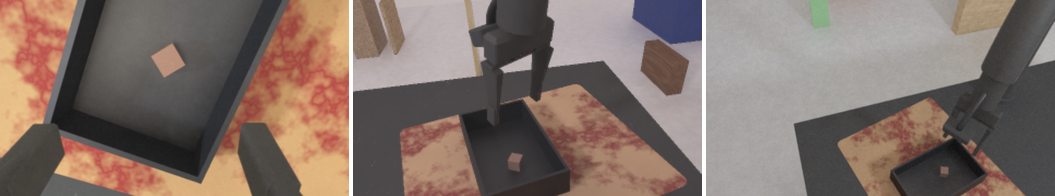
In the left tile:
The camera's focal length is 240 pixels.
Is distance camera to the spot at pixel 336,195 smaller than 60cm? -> yep
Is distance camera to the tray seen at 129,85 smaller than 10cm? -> nope
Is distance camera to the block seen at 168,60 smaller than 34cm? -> yep
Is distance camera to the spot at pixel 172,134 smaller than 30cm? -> yep
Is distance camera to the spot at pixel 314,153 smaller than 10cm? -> nope
